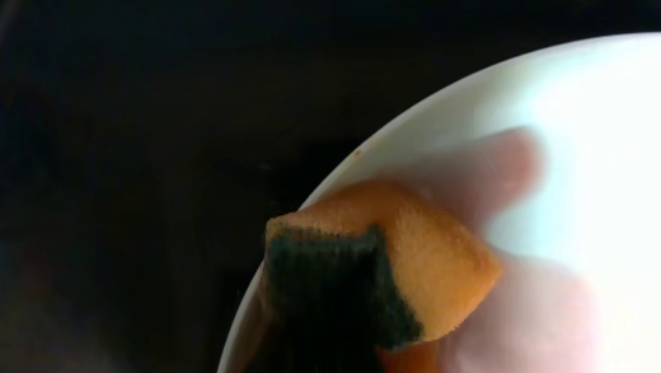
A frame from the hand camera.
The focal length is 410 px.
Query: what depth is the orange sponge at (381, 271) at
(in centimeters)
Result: Maybe 8.9 centimeters.
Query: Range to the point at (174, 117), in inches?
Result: Depth: 4.0 inches.
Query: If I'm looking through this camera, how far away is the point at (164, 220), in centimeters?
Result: The depth is 10.3 centimeters.
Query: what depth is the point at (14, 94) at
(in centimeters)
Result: Roughly 10.1 centimeters from the viewpoint.
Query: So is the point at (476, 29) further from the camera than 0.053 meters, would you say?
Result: Yes.
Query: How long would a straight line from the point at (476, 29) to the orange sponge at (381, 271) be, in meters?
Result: About 0.066 meters apart.
